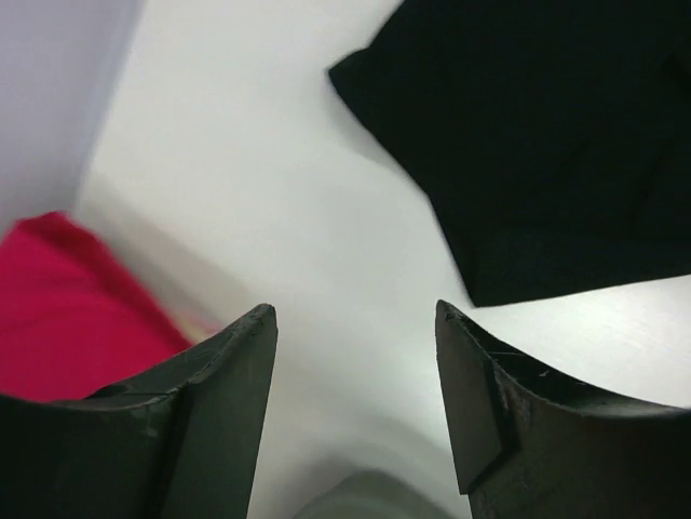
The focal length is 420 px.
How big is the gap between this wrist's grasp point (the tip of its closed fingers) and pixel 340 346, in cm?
21.3

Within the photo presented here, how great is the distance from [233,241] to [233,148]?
0.268ft

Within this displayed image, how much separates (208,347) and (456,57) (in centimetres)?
28.6

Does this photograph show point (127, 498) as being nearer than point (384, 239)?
Yes

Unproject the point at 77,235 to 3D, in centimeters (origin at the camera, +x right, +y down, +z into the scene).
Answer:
(-23.2, -2.1, 35.4)

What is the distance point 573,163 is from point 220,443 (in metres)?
0.290

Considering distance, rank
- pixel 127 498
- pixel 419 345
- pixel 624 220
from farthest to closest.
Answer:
pixel 419 345 → pixel 624 220 → pixel 127 498

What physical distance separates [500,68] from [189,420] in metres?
0.307

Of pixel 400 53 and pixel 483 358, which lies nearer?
pixel 483 358

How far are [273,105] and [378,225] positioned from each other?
136 millimetres

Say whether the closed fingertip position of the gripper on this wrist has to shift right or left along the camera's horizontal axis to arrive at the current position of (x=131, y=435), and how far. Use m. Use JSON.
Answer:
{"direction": "left", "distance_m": 0.030}

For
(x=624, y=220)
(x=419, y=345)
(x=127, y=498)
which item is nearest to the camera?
(x=127, y=498)

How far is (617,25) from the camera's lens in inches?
10.79

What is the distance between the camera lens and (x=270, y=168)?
361 millimetres

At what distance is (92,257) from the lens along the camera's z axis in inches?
13.54

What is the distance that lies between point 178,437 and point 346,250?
11.05 inches

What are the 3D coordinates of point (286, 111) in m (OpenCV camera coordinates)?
(-0.054, -0.124, 0.352)

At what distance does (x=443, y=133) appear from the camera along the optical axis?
1.029 feet

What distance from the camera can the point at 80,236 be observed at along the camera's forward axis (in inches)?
14.03

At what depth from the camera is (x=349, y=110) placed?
337mm

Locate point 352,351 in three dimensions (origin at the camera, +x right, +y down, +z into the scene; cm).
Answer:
(0.1, 7.7, 35.3)

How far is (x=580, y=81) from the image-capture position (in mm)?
283

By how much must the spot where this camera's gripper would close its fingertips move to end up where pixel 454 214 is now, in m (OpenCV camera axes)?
(0.077, -0.053, 0.169)

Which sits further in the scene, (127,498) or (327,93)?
(327,93)

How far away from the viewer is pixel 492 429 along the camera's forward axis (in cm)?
8.5

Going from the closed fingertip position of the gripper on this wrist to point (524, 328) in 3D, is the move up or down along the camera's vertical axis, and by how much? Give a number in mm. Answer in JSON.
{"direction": "down", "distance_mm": 31}

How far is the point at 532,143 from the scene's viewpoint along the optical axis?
0.970 feet
